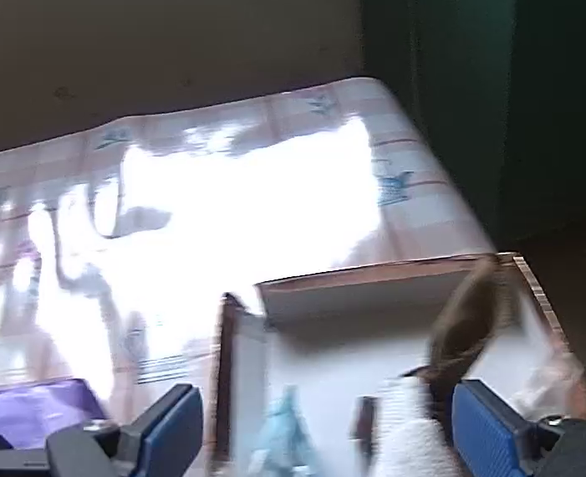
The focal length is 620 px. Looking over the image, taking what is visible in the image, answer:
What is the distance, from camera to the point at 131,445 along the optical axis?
0.095 m

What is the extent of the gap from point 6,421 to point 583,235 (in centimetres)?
98.9

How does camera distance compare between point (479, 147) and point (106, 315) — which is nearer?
point (106, 315)

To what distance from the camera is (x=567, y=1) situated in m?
0.646

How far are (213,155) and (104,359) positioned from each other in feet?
0.762

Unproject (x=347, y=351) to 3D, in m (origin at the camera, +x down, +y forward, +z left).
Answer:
(0.069, 0.372, -0.033)

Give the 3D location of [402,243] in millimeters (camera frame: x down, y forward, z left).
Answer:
(3, 444, -79)

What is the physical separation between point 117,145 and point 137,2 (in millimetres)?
615

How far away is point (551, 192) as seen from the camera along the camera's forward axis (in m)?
0.830

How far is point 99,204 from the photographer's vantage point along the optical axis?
0.524 m

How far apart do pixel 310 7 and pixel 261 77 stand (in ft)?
0.583

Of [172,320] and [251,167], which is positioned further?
[251,167]

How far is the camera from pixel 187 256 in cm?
46.3

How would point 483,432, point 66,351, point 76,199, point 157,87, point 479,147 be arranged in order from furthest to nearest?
point 157,87, point 479,147, point 76,199, point 66,351, point 483,432

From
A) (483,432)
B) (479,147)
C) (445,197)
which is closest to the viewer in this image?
(483,432)

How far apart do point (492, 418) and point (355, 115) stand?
49.9 cm

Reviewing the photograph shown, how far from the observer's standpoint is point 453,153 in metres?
0.941

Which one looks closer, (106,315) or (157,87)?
(106,315)

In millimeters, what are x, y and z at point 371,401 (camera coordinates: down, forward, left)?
(81, 303, -39)

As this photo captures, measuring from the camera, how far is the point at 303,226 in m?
0.472

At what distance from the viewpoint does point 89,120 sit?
1.205 metres

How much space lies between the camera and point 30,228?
1.677 ft

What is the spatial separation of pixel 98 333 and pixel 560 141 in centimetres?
64.2
